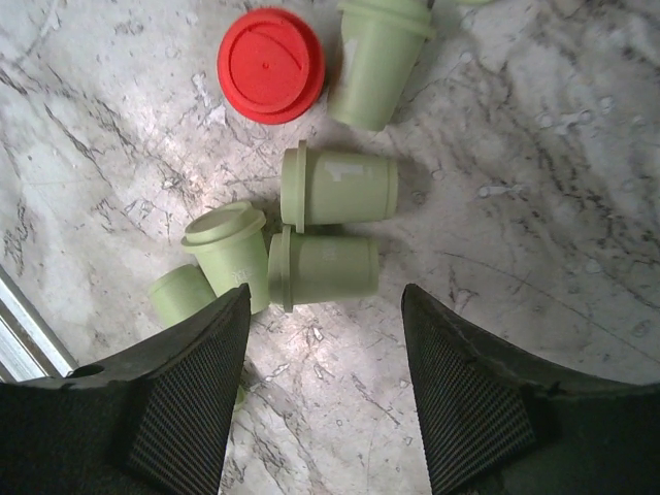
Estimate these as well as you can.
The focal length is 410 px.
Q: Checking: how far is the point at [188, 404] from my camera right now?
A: 0.082 m
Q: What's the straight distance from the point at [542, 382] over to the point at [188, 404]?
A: 0.067 m
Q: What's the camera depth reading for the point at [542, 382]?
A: 0.067 m
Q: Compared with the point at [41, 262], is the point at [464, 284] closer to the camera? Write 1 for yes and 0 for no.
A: 1
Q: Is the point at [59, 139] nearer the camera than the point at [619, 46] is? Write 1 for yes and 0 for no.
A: 0
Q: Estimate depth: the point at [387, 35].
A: 0.132 m
